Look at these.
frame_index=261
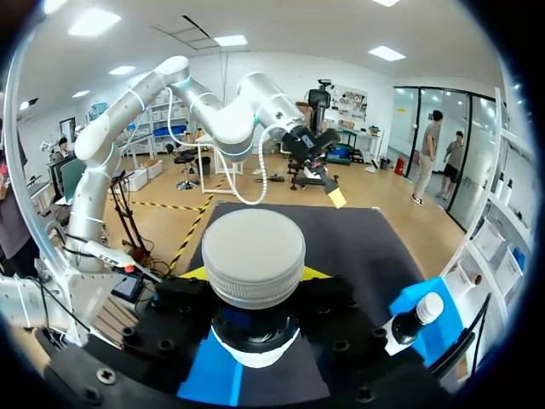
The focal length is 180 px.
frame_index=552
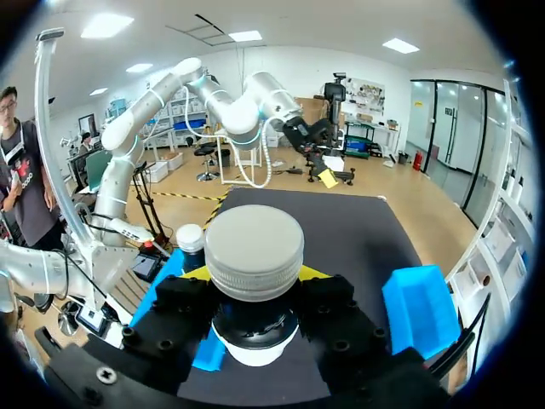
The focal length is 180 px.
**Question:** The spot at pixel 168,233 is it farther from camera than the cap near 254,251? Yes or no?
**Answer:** yes

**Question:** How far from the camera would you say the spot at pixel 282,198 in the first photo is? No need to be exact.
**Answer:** That's 2.4 m.

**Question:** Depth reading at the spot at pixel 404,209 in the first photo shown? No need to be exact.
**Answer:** I'd say 2.1 m.

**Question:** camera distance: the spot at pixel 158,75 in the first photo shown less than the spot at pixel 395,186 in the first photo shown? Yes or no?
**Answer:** yes

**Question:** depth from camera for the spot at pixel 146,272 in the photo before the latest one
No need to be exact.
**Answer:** Depth: 0.6 m.

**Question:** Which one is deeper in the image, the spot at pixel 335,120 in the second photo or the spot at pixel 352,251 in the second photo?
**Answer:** Probably the spot at pixel 335,120 in the second photo.

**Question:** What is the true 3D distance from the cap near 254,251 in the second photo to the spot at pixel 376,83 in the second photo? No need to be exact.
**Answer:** Straight line: 5.1 m.

